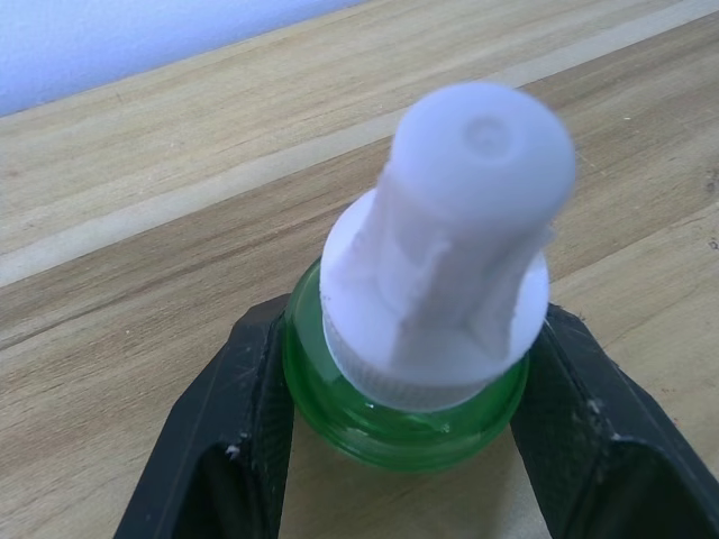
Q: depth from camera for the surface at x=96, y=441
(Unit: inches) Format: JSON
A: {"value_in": 4}
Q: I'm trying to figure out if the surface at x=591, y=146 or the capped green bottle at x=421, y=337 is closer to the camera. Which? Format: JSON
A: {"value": "capped green bottle at x=421, y=337"}
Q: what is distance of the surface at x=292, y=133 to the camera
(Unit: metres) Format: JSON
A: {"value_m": 0.14}
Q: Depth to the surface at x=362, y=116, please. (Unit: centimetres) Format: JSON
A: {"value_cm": 14}
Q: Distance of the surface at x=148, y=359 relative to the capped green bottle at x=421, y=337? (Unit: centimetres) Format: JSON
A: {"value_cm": 7}
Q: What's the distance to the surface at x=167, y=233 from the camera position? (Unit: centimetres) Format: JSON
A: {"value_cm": 12}
